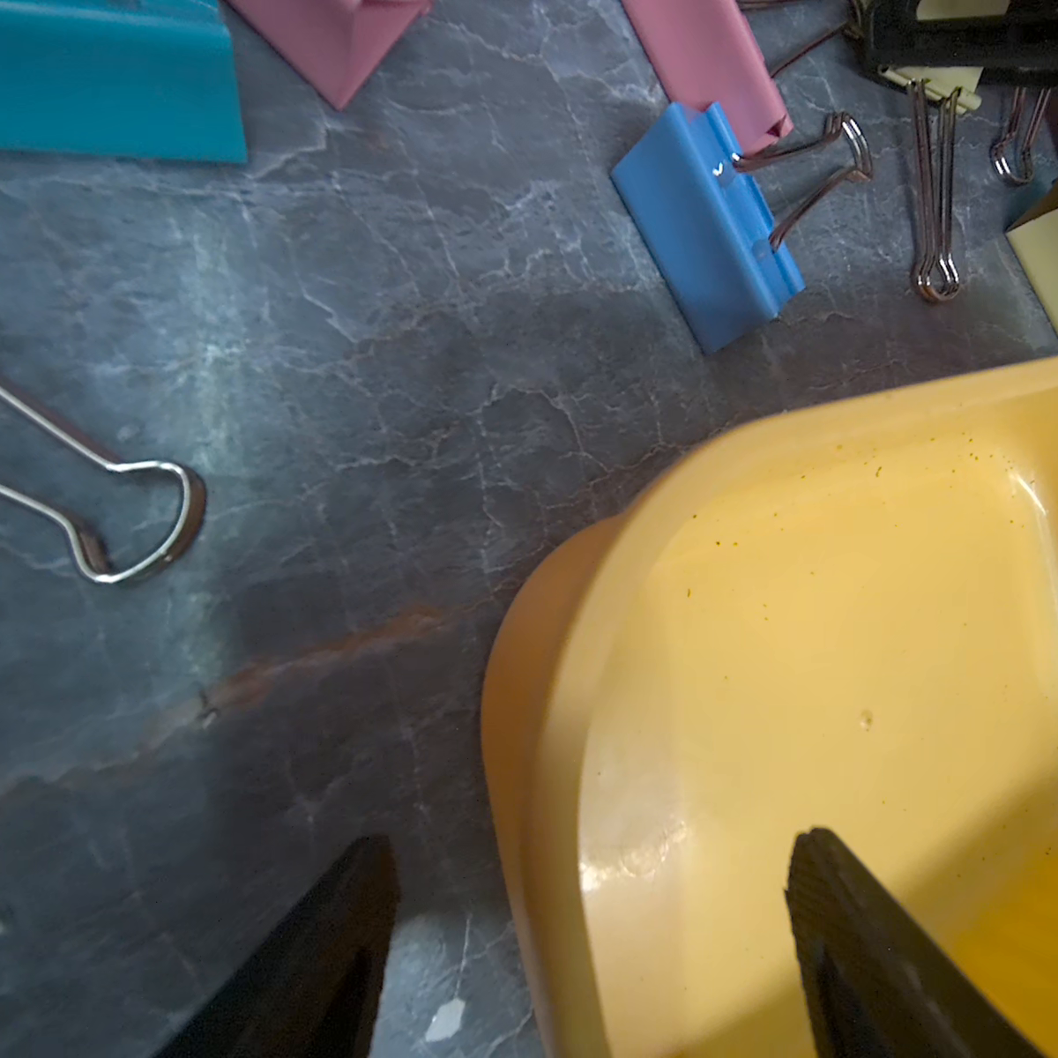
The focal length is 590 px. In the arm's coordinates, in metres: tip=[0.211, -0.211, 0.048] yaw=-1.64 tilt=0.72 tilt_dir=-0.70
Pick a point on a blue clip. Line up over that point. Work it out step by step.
Blue clip: at (684, 182)
Where the gripper would land: (512, 787)
Offset right in the image ≈ 0.033 m
Offset up in the image ≈ 0.129 m
Image right, in the arm's axes = (cos(yaw), sin(yaw)) = (cos(-1.64), sin(-1.64)) = (-0.069, -0.998)
Image up, in the arm's axes = (-sin(yaw), cos(yaw)) = (0.998, -0.069)
Move = offset right × image right + offset up × image up = 0.033 × (-0.069, -0.998) + 0.129 × (0.998, -0.069) = (0.126, -0.042) m
Goal = tip + move = (0.211, -0.211) + (0.126, -0.042) = (0.337, -0.253) m
Distance to move = √(0.126² + (-0.042)²) = 0.133 m
Lined up before the move (within 0.02 m)? 0.133 ≥ 0.02, so no
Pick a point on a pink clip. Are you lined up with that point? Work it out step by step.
Pink clip: at (708, 71)
Where the gripper would land: (512, 787)
Offset right in the image ≈ 0.048 m
Offset up in the image ≈ 0.168 m
Image right, in the arm's axes = (cos(yaw), sin(yaw)) = (cos(-1.64), sin(-1.64)) = (-0.069, -0.998)
Image up, in the arm's axes = (-sin(yaw), cos(yaw)) = (0.998, -0.069)
Move = offset right × image right + offset up × image up = 0.048 × (-0.069, -0.998) + 0.168 × (0.998, -0.069) = (0.164, -0.059) m
Goal = tip + move = (0.211, -0.211) + (0.164, -0.059) = (0.375, -0.270) m
Distance to move = √(0.164² + (-0.059)²) = 0.174 m
Lined up (within 0.02 m)? 0.174 ≥ 0.02, so no
